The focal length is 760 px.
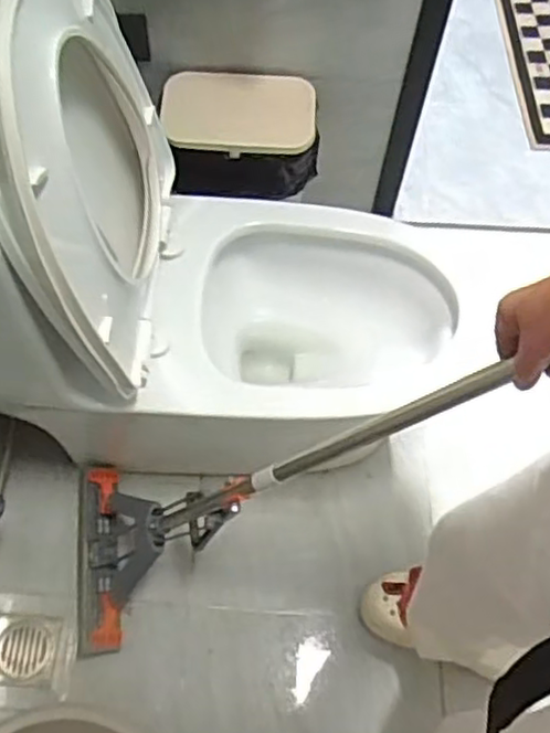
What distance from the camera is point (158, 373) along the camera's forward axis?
99.9 cm

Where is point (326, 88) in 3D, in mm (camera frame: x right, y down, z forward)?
(88, -475, 1265)

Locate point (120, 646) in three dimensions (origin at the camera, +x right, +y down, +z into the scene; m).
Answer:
(-0.240, 0.431, 1.195)

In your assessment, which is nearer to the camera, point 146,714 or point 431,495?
point 146,714

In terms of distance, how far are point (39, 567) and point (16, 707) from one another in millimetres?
204

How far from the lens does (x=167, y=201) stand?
1114 millimetres

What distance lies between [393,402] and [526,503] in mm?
316

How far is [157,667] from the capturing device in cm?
119.6

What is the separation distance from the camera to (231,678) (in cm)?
120.8

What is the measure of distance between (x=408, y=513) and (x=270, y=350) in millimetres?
356

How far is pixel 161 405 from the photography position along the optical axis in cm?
99.0

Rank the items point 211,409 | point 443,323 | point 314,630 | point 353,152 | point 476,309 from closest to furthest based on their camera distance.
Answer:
point 211,409 < point 443,323 < point 314,630 < point 353,152 < point 476,309

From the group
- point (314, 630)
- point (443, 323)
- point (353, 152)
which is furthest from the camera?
point (353, 152)

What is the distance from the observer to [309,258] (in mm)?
1177

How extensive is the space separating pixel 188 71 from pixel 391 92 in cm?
35.5

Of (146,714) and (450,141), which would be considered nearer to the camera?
(146,714)

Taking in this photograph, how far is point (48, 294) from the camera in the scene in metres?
0.758

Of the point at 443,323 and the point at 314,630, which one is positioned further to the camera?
the point at 314,630

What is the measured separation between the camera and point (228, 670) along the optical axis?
3.974 ft

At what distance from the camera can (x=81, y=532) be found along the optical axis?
1.257 meters

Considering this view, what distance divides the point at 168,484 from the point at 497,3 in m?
1.504

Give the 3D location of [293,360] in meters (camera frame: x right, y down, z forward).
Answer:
(0.029, -0.012, 1.260)

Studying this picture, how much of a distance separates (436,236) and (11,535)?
0.994 m
